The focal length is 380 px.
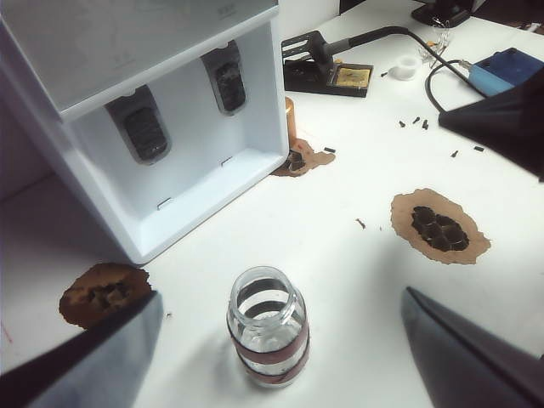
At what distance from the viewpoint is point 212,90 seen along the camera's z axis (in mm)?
436

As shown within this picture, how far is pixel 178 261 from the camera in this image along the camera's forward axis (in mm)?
457

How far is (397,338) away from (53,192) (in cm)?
49.6

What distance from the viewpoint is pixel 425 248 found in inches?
17.40

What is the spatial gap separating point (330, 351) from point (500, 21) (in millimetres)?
789

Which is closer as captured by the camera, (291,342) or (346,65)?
(291,342)

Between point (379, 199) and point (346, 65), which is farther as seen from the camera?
point (346, 65)

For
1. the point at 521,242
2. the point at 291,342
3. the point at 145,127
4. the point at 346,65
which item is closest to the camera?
the point at 291,342

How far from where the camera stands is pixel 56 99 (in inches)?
11.05

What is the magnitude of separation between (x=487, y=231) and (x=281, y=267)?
24.1cm

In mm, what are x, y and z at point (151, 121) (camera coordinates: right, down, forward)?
(-121, -79, 365)

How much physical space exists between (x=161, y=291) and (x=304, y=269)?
16.2 centimetres

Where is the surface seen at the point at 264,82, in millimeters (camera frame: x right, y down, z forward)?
(-17, -140, 443)

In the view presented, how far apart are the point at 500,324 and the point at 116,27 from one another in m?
0.427

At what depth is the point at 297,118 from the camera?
2.017 ft

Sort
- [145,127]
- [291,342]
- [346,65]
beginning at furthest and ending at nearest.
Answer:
[346,65] → [145,127] → [291,342]

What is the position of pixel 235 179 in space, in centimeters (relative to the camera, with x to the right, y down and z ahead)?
(-5.7, -3.3, 50.7)

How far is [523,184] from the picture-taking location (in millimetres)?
488

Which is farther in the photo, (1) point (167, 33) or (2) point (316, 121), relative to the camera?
(2) point (316, 121)

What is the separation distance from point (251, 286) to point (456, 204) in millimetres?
307

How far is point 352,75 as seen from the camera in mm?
660

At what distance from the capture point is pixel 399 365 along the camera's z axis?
36.2 cm

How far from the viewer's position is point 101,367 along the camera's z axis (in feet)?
0.238
